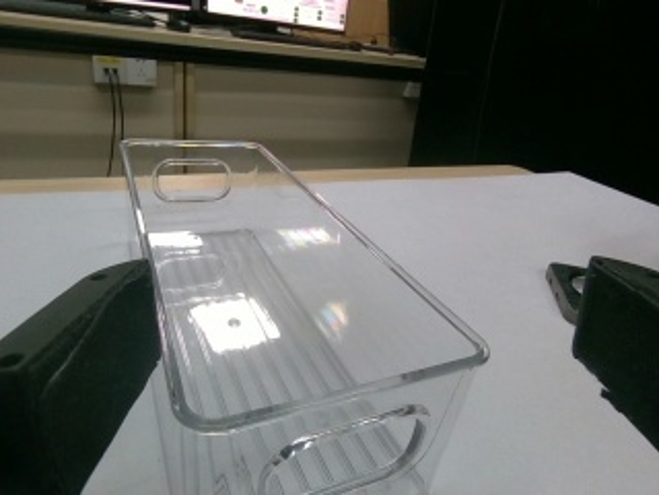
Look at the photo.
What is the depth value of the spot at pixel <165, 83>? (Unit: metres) 1.398 metres
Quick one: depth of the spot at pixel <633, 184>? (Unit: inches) 51.7 inches
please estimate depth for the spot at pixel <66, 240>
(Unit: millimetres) 321 millimetres
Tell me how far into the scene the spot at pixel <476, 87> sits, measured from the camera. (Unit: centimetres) 152.4 centimetres
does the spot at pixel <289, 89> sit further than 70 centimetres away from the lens Yes
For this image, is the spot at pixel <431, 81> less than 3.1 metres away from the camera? Yes
